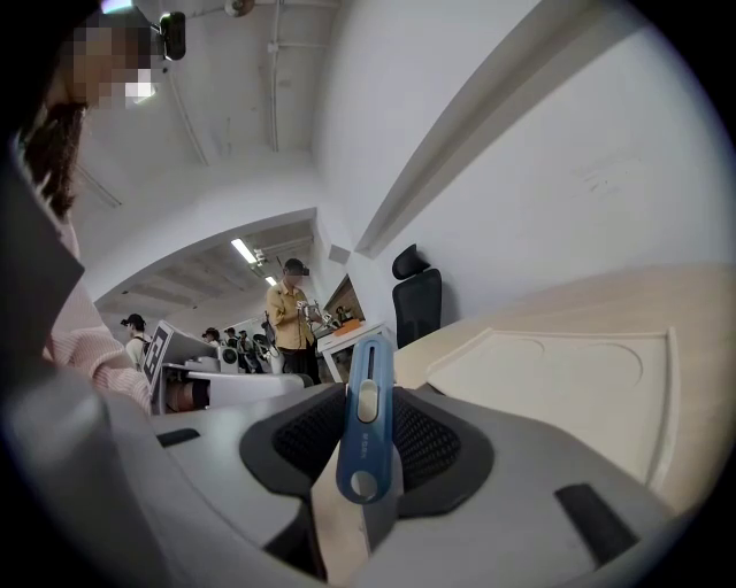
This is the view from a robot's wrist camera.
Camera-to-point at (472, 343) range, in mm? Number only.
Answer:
235
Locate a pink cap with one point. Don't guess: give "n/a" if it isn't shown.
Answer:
n/a
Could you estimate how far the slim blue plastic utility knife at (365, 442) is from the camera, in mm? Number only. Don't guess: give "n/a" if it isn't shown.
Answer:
86
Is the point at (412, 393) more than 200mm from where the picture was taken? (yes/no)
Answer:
no
